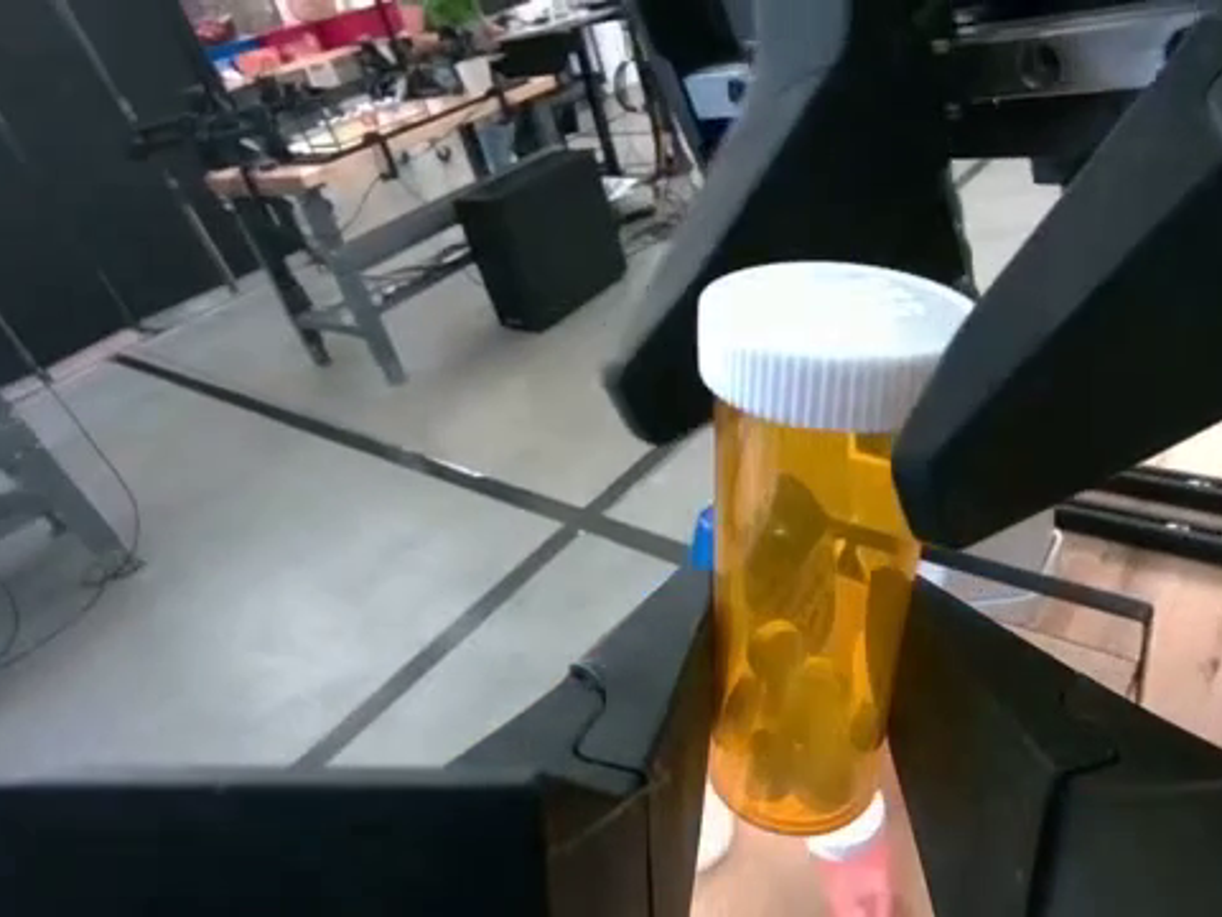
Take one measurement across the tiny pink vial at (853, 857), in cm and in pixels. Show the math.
True span ≈ 2.4 cm
Opposite edges: (814, 861), (888, 854)
Span in pixels = √((888 - 814)² + (861 - 854)²) = 74 px
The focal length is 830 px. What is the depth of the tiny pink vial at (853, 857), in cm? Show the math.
Distance from the camera = focal length × true span / span in pixels = 830 × 2.4 / 74 = 26.9 cm
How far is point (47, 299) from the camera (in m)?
3.83
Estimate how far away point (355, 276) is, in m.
2.96
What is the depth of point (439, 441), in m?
2.70
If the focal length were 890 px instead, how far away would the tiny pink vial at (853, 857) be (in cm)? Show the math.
Distance from the camera = focal length × true span / span in pixels = 890 × 2.4 / 74 = 28.9 cm
